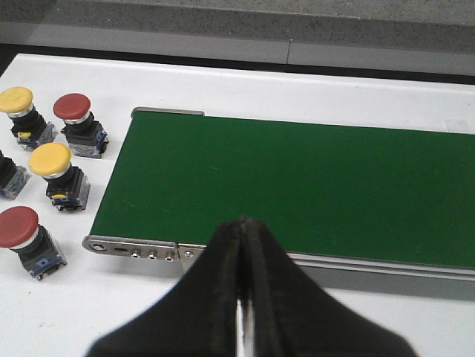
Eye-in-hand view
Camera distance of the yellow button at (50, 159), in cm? 34.8 cm
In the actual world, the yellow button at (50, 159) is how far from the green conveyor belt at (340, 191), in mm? 274 mm
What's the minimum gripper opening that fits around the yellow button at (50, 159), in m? 0.037 m
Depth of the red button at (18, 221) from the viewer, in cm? 31.0 cm
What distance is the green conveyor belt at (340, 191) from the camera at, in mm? 340 mm
